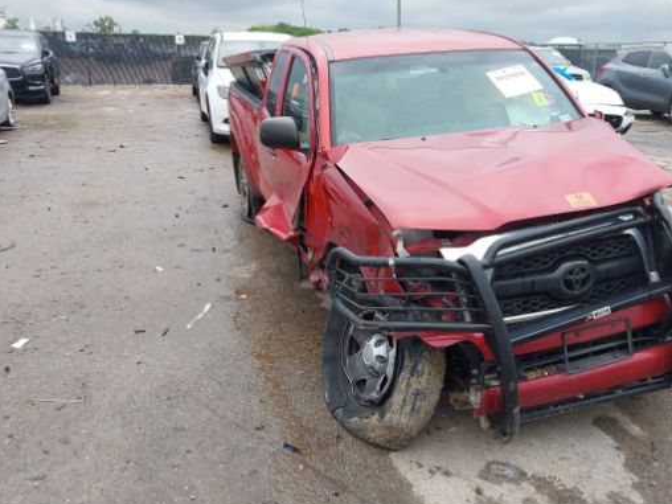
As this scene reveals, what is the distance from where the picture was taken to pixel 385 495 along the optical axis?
2.93 m

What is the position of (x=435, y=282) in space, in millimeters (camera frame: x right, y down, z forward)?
(424, 129, 2843)

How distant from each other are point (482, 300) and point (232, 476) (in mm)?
1397

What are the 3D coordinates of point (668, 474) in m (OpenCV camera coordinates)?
(1.50, 1.00, 3.03)

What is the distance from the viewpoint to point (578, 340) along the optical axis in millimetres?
2928

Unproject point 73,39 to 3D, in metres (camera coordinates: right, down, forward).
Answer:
(-10.10, -8.19, 25.68)

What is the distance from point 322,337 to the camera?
14.7ft

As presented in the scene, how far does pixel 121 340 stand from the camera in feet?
14.6

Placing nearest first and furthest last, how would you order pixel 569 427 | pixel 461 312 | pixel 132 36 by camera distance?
pixel 461 312
pixel 569 427
pixel 132 36

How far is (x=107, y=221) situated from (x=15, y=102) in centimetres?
1273

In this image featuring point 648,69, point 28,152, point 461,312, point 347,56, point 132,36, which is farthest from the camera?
point 132,36

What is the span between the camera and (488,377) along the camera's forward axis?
2.82 m

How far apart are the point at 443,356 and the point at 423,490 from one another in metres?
0.59

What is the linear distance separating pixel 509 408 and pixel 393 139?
5.85 feet

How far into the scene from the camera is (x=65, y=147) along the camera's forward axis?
1178 centimetres

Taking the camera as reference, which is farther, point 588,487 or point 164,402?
point 164,402

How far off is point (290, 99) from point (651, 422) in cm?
319

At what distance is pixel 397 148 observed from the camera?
12.2 ft

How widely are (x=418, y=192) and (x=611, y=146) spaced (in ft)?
4.00

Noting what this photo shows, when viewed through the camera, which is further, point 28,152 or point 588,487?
point 28,152

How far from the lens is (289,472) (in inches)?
121

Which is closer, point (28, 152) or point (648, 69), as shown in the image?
point (28, 152)

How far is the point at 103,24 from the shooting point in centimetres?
7196
